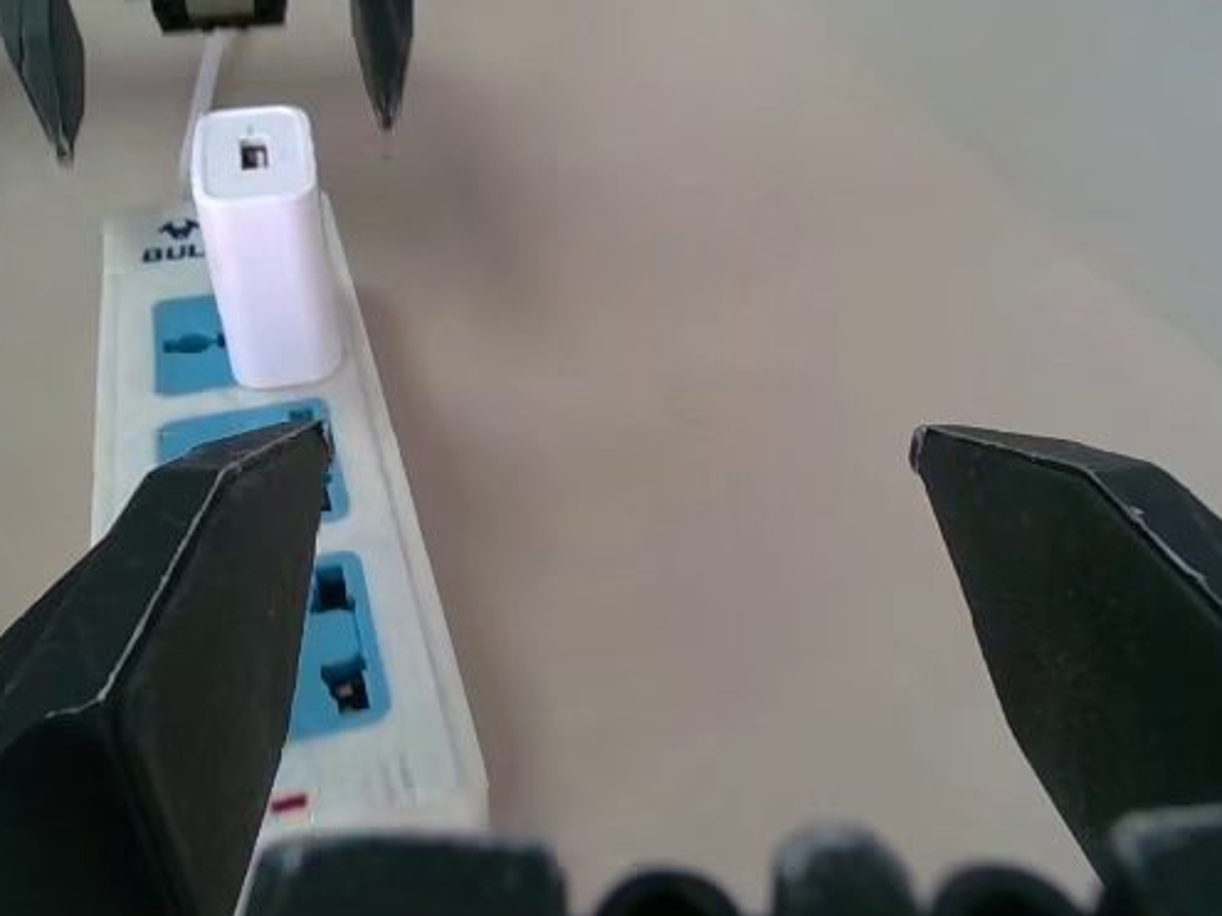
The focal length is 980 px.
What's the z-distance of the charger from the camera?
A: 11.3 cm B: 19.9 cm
B
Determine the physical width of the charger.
2.2 cm
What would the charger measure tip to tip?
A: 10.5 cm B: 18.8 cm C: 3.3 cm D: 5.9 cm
D
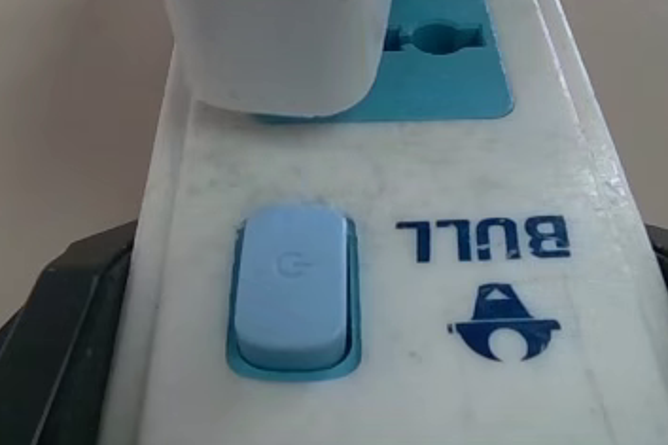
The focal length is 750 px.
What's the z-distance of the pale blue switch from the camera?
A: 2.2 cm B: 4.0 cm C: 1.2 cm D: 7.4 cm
D
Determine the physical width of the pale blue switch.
1.1 cm
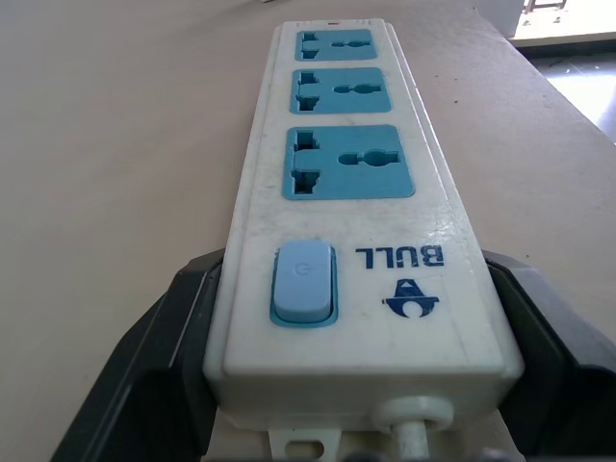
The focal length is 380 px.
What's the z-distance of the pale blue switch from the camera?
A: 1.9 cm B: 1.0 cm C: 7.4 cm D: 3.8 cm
C
